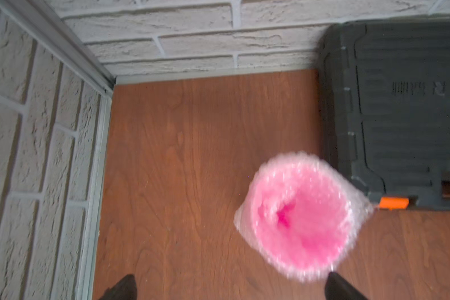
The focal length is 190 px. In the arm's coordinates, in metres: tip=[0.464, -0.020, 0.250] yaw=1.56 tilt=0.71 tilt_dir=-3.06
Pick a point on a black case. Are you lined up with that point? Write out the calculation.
Black case: pixel (416, 79)
Spot straight below the gripper: (244, 236)
Error right in the picture ~ 0.258 m
Error up in the picture ~ 0.215 m
Picture right, in the arm's axes = (cos(yaw), sin(yaw)) = (cos(1.56), sin(1.56)) = (0.011, 1.000)
Picture up, in the arm's axes = (-sin(yaw), cos(yaw)) = (-1.000, 0.011)
Move = error right * picture right + error up * picture up = 0.258 * (0.011, 1.000) + 0.215 * (-1.000, 0.011) = (-0.212, 0.260) m
New position = tip + move = (0.464, -0.020) + (-0.212, 0.260) = (0.252, 0.240) m
Distance to move = sqrt((-0.212)**2 + 0.260**2) = 0.335 m
Lined up (within 0.02 m)? 0.335 >= 0.02, so no
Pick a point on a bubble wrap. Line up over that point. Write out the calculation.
Bubble wrap: pixel (302, 213)
Spot straight below the gripper: (244, 236)
Error right in the picture ~ 0.061 m
Error up in the picture ~ 0.033 m
Picture right, in the arm's axes = (cos(yaw), sin(yaw)) = (cos(1.56), sin(1.56)) = (0.011, 1.000)
Picture up, in the arm's axes = (-sin(yaw), cos(yaw)) = (-1.000, 0.011)
Move = error right * picture right + error up * picture up = 0.061 * (0.011, 1.000) + 0.033 * (-1.000, 0.011) = (-0.032, 0.061) m
New position = tip + move = (0.464, -0.020) + (-0.032, 0.061) = (0.432, 0.041) m
Distance to move = sqrt((-0.032)**2 + 0.061**2) = 0.069 m
Lined up to begin with (within 0.02 m)? 0.069 >= 0.02, so no
